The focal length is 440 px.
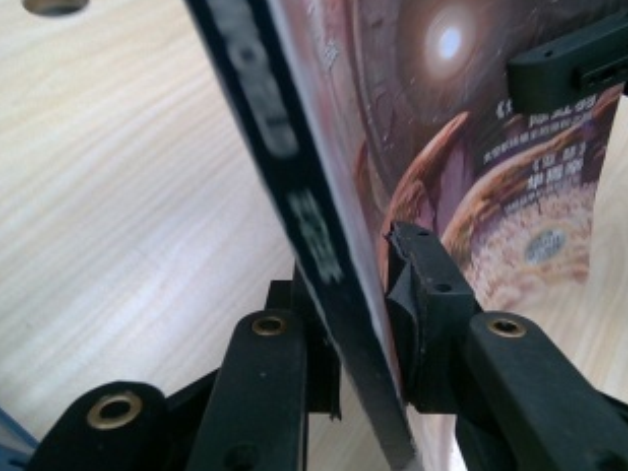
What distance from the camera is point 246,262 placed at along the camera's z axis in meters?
0.247

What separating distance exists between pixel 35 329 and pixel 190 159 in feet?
0.426

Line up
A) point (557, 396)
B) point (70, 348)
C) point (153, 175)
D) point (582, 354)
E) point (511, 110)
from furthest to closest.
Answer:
point (153, 175) → point (582, 354) → point (70, 348) → point (511, 110) → point (557, 396)

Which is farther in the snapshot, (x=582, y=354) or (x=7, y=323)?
(x=582, y=354)

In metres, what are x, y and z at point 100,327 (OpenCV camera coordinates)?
(-0.104, 0.045, 0.218)

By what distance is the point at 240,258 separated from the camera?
0.248 m

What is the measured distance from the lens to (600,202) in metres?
0.305

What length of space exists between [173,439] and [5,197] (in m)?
0.253

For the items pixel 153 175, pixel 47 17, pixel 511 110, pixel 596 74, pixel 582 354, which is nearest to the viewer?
pixel 596 74

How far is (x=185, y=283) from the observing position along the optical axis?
23.6 cm

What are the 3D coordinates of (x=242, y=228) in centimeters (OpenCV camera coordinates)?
(-4.1, -0.4, 26.0)

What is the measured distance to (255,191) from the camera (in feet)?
0.904

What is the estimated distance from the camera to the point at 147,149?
0.938 ft

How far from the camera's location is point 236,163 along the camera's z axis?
287mm

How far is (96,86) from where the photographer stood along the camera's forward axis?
1.030 ft

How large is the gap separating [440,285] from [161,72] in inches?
12.33

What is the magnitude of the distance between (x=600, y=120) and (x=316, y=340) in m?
0.186

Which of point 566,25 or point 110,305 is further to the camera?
point 110,305

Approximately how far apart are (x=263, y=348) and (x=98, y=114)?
285mm

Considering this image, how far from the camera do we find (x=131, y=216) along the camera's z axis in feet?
0.841

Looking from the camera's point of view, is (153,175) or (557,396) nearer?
(557,396)

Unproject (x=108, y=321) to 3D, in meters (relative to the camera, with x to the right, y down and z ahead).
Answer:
(-0.101, 0.043, 0.220)

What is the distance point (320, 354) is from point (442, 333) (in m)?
0.022
